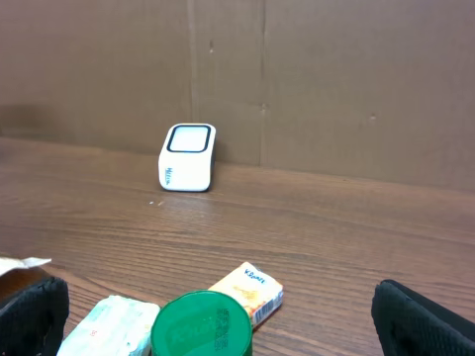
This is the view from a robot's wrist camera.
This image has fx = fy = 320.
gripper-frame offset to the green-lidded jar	left by 12mm, down by 103mm, forward by 75mm
